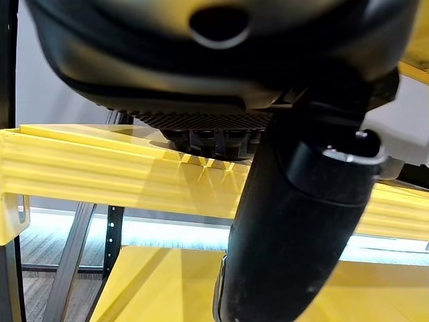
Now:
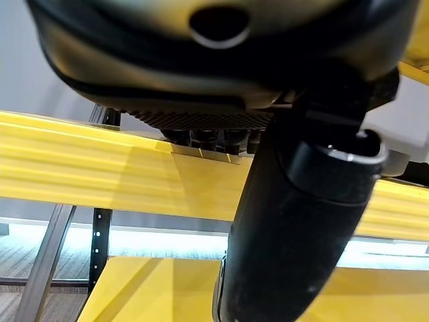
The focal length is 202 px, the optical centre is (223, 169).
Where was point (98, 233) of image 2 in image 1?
[112, 224]
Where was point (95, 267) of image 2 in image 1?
[109, 255]
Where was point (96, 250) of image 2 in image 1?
[110, 240]
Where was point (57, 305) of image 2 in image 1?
[74, 289]
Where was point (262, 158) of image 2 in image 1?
on the gripper
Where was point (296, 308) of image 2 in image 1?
on the gripper
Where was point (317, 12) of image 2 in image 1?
on the gripper
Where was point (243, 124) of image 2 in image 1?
on the gripper
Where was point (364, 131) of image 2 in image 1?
on the gripper
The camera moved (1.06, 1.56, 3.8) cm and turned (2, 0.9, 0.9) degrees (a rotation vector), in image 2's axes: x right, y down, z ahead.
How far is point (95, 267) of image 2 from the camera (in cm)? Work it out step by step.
Same point in image 1: (109, 255)
Lens distortion: small
Corrected for the turn = (109, 255) rotated by (-2, -0.9, -0.9) degrees = (104, 266)
Shift in x = 104 - 95 = 9 px, too small to triangulate
Estimated depth ≈ 70.8 cm
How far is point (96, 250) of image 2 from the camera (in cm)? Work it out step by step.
Same point in image 1: (110, 240)
Lens distortion: small
Corrected for the turn = (110, 240) rotated by (-2, -0.9, -0.9) degrees = (105, 251)
Shift in x = 105 - 96 = 9 px, too small to triangulate
Estimated depth ≈ 69.9 cm
